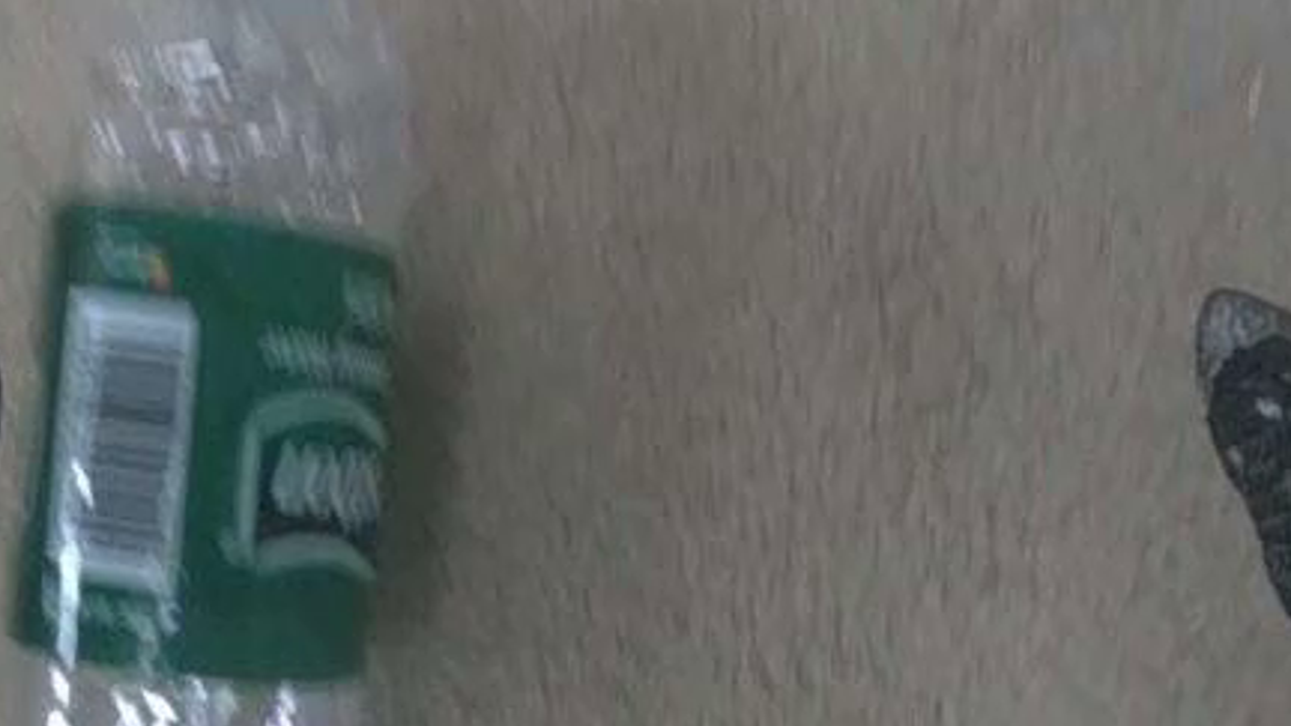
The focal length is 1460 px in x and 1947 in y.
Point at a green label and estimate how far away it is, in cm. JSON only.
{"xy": [219, 360], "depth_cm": 21.6}
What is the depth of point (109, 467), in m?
0.212
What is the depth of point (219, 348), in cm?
21.6
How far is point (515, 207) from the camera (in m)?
0.247
